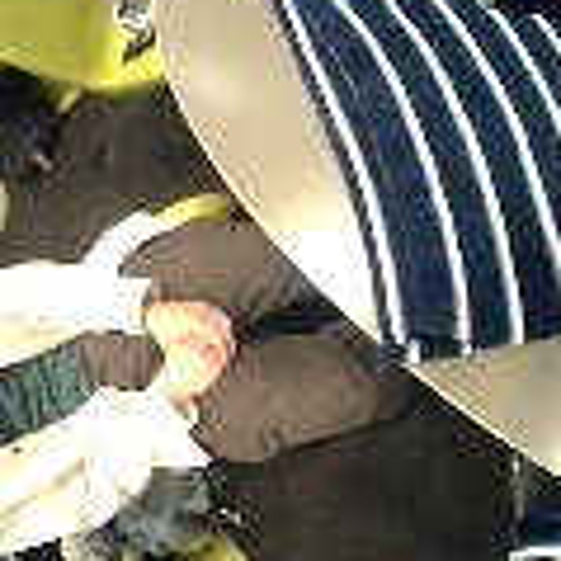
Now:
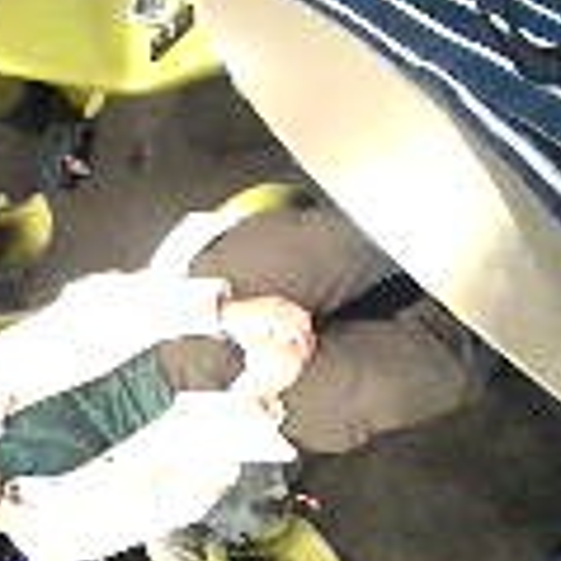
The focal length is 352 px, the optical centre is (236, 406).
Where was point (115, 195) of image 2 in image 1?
[73, 192]
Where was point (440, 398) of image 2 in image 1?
[353, 414]
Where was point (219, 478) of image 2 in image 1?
[128, 480]
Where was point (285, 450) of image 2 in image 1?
[195, 454]
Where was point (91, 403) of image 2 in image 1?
[7, 389]
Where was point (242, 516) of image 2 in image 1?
[163, 526]
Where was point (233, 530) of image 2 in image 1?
[151, 540]
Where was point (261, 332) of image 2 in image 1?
[182, 334]
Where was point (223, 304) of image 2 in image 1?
[149, 303]
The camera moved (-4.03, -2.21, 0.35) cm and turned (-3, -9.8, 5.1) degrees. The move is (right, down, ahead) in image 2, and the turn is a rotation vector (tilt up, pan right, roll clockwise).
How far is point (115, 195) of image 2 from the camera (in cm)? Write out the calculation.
In image 1: (73, 192)
Lens distortion: too large to triangulate
Depth by eye ≈ 157.0 cm
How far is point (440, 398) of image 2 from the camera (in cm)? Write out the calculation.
In image 1: (353, 414)
Lens distortion: too large to triangulate
Depth by eye ≈ 43.9 cm
